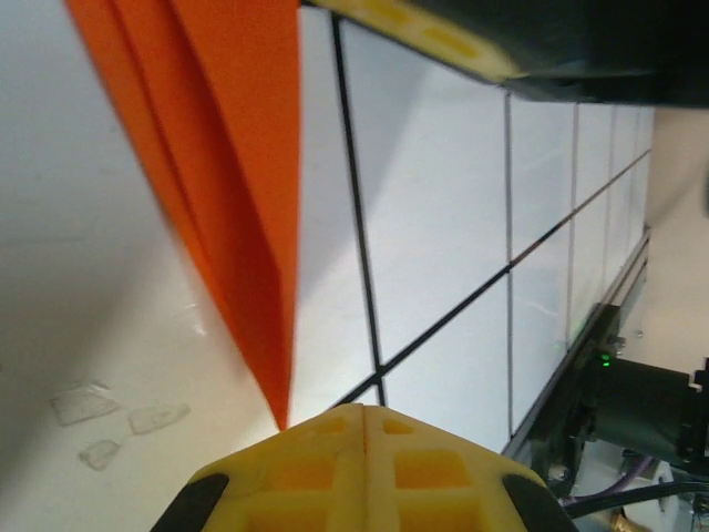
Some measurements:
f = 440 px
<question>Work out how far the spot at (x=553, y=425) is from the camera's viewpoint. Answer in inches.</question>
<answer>10.6</answer>
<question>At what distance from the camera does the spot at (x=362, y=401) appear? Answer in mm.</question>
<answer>129</answer>
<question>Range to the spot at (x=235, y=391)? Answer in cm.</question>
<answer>9.3</answer>
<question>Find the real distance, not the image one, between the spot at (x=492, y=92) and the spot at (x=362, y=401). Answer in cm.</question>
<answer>12.4</answer>
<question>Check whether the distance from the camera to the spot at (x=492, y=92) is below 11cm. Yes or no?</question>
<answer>No</answer>
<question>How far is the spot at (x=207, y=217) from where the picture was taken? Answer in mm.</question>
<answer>81</answer>
